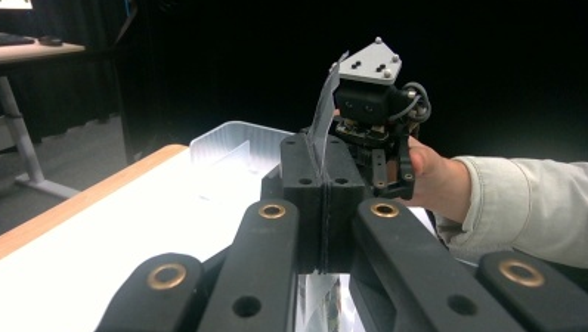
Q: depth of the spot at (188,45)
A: approximately 120.6 centimetres
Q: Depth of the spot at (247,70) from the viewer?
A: approximately 110.6 centimetres
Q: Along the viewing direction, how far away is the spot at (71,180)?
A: approximately 172.6 centimetres
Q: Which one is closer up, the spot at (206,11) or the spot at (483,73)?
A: the spot at (483,73)
